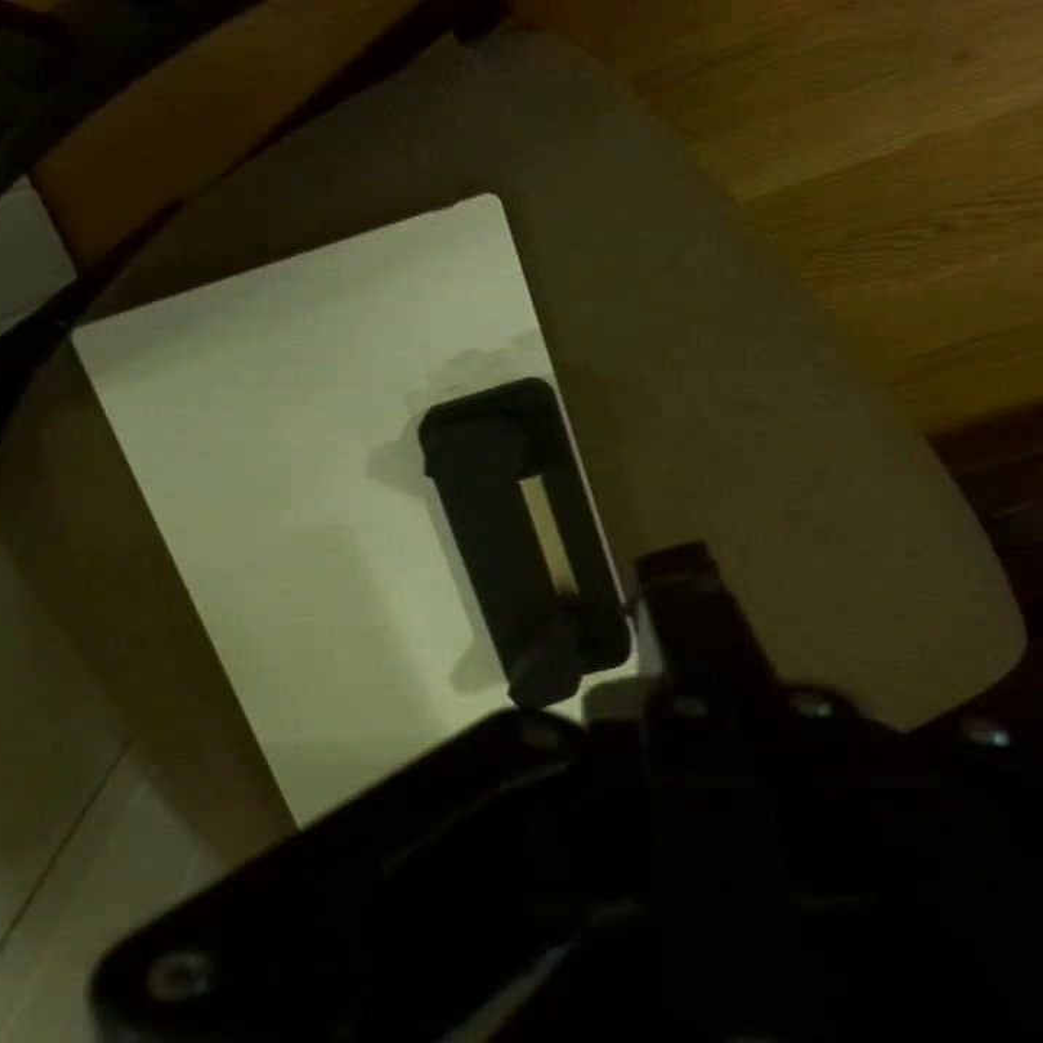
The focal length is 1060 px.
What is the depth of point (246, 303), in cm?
44.3
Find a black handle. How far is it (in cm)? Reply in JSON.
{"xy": [496, 443], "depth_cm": 43.7}
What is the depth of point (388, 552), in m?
0.48
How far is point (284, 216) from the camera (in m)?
0.44
